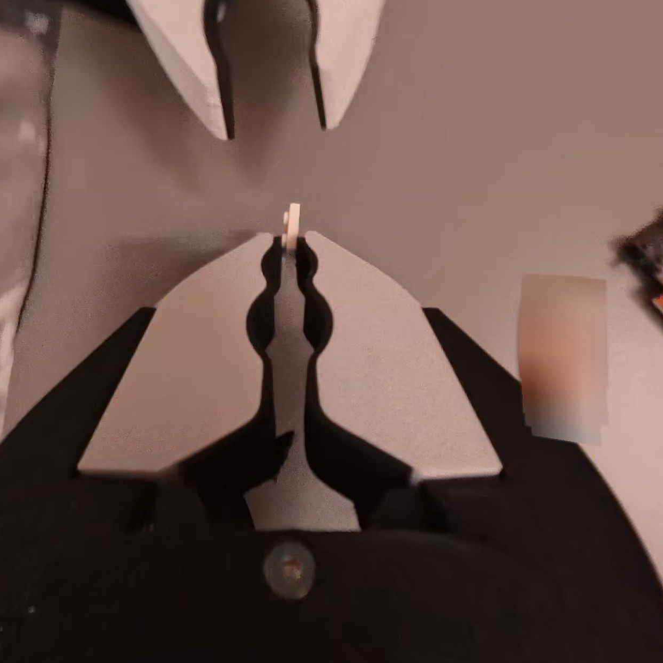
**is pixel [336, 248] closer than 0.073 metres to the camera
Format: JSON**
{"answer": false}

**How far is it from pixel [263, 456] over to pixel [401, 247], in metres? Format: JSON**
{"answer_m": 0.162}

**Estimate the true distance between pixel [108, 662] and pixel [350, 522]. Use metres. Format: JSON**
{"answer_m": 0.191}

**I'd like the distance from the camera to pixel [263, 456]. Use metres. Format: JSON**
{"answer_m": 0.080}

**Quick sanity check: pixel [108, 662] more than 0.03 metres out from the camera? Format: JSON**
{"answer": true}

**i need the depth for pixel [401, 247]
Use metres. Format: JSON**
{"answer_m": 0.220}

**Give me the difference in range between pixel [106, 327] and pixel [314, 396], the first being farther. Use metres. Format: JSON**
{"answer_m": 0.163}

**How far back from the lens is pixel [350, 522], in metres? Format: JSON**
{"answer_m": 0.226}

